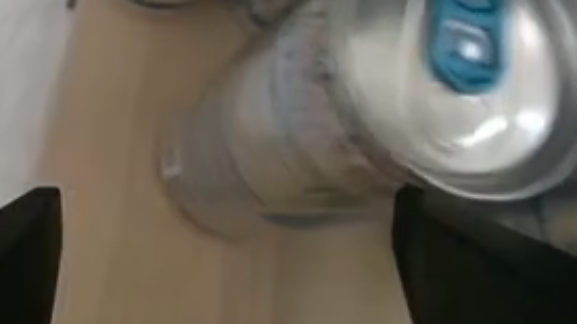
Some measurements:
The camera sees the spot at pixel (162, 230) at a depth of 22.9 cm.
The depth at the spot at pixel (555, 159) is 12.4 cm.
Taking depth into account, the spot at pixel (511, 95) and the spot at pixel (433, 76) are 1.5 cm apart.
The z-distance from the camera to the spot at pixel (450, 176) is 11.7 cm.
